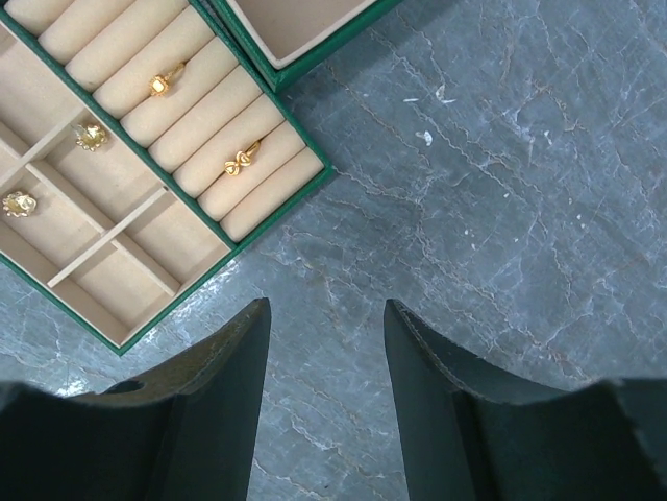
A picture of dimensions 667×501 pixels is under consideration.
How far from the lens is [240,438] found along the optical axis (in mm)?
99

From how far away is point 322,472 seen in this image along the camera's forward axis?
292mm

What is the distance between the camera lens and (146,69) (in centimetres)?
18.6

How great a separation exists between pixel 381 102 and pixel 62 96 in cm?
16.4

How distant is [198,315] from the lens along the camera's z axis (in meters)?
0.245

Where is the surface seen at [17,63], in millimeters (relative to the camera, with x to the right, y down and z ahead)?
(-150, -90, 193)

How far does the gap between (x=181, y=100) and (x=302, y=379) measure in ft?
0.592

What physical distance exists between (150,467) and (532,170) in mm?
256

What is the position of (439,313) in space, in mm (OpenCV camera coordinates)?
(71, 41, 268)

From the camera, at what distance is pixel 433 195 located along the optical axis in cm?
24.4

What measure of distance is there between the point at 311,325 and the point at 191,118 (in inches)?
5.42

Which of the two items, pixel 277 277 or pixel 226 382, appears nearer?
pixel 226 382

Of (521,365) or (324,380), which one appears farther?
(521,365)

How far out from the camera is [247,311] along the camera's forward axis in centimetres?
12.8

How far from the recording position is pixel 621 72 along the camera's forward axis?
23.9 centimetres

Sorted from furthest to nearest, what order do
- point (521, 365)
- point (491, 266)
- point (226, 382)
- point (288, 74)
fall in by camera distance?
point (521, 365) > point (491, 266) > point (288, 74) > point (226, 382)

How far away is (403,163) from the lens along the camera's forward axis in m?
0.236
